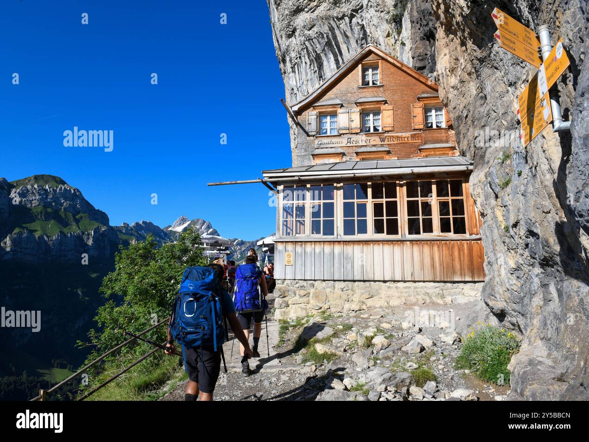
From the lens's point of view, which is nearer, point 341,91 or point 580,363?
point 580,363

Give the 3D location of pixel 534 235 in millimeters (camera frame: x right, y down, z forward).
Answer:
(4213, 248, 5512)

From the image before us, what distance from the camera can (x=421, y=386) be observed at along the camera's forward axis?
17.3 ft

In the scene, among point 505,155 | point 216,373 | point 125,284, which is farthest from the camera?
point 125,284

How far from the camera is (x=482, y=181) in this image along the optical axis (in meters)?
8.85

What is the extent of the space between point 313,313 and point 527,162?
7377 millimetres

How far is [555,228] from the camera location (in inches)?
191

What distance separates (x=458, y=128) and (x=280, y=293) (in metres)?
9.30

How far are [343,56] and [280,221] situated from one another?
20.8 meters

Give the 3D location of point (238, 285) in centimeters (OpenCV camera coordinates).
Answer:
(-116, 134, 649)

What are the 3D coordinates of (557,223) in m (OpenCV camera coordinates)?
(3.98, 0.04, 4.76)

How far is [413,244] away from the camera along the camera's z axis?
1059cm

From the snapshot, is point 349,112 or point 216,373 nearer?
point 216,373

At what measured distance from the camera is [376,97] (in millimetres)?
14399

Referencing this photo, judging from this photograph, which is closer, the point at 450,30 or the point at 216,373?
the point at 216,373

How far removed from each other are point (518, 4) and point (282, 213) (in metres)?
8.14

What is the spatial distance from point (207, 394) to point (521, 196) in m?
6.41

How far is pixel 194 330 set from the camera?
3.66 meters

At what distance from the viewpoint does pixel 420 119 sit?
13.8 metres

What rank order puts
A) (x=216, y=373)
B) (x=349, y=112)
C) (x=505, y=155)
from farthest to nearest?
(x=349, y=112)
(x=505, y=155)
(x=216, y=373)

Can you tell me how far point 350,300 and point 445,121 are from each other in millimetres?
9048

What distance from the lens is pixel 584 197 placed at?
344 centimetres

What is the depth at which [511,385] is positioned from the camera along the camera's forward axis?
4.67 metres
